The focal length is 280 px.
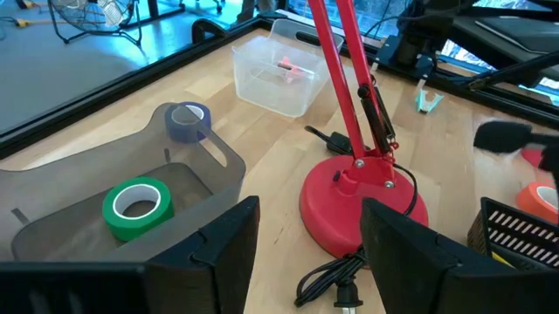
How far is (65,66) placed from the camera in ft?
6.30

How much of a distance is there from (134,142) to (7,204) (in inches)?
4.56

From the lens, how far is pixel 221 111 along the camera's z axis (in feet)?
1.45

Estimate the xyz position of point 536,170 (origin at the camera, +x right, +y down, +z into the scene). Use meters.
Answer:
(0.417, 0.017, 0.458)

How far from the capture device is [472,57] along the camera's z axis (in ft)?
2.65

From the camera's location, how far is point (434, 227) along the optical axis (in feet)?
1.12

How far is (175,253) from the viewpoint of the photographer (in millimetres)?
63

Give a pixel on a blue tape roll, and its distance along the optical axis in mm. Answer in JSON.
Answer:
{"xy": [188, 120], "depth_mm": 299}

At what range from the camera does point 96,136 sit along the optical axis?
0.36 m

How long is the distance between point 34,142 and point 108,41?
7.933ft

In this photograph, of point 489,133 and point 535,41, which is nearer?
point 489,133

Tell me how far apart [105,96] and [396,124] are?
464mm

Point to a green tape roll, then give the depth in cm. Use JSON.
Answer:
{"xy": [135, 208], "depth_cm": 28.7}

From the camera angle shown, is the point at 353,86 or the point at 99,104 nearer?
the point at 99,104

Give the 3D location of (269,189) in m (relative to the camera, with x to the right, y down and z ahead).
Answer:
(-0.015, 0.036, 0.345)

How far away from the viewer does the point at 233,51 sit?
0.42m

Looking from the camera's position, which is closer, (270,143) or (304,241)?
(304,241)

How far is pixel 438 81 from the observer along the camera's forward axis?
606mm

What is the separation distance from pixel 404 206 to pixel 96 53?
2501 millimetres
